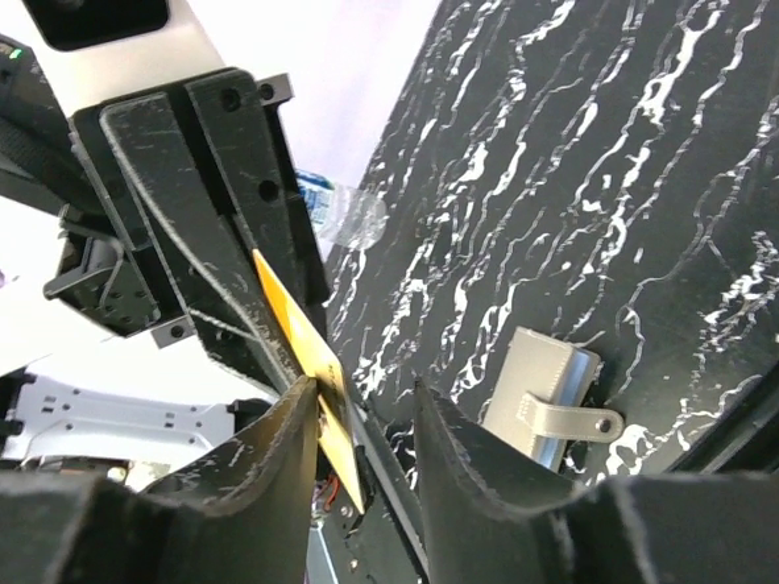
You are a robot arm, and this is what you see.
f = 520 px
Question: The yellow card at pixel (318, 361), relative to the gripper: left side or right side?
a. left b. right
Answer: a. left

